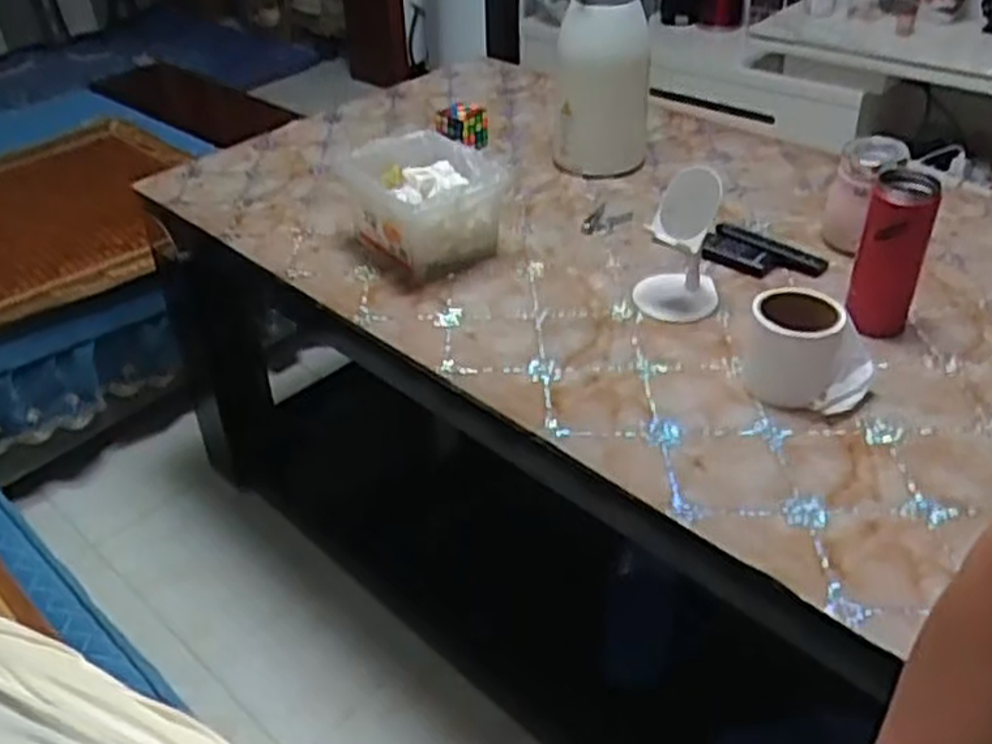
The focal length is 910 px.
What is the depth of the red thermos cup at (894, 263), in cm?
102.3
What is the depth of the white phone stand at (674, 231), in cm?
108.2
